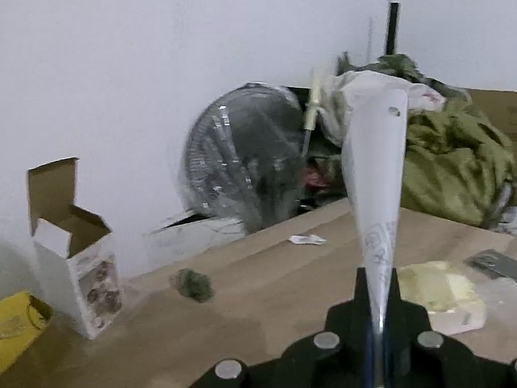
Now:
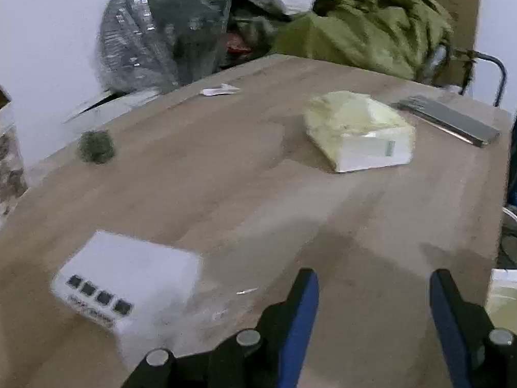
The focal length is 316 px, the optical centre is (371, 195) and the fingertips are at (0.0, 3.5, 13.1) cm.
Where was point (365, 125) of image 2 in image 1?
[447, 302]
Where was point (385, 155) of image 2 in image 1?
[463, 324]
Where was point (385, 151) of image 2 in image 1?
[463, 321]
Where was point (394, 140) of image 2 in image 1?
[470, 313]
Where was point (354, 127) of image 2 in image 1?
[438, 303]
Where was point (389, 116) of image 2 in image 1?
[466, 289]
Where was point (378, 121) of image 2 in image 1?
[457, 297]
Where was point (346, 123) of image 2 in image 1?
[431, 300]
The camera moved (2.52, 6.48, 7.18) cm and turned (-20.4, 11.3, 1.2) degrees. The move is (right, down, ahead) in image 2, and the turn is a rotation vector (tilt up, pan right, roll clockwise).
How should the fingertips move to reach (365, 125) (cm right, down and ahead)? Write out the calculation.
In image 1: (447, 302)
Lens distortion: too large to triangulate
Depth by eye ≈ 32.1 cm
Right of the camera = (x - centre x) × depth / focal length = (365 - 371) × 32.1 / 316 = -0.6 cm
Down from the camera = (y - centre y) × depth / focal length = (125 - 195) × 32.1 / 316 = -7.1 cm
From the fingertips = (right, down, depth) - fingertips = (-0.6, -7.1, 32.1) - (0.0, 3.5, 13.1) = (-0.6, -10.6, 19.0) cm
If I closed now, would that point be between the fingertips? no
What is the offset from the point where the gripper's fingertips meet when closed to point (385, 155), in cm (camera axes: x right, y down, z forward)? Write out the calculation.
In image 1: (463, 324)
Lens distortion: too large to triangulate
Depth by eye ≈ 34.5 cm
Right of the camera = (x - centre x) × depth / focal length = (385 - 371) × 34.5 / 316 = 1.5 cm
Down from the camera = (y - centre y) × depth / focal length = (155 - 195) × 34.5 / 316 = -4.4 cm
From the fingertips = (right, down, depth) - fingertips = (1.5, -4.4, 34.5) - (0.0, 3.5, 13.1) = (1.5, -7.9, 21.4) cm
If I closed now, would that point be between the fingertips? no
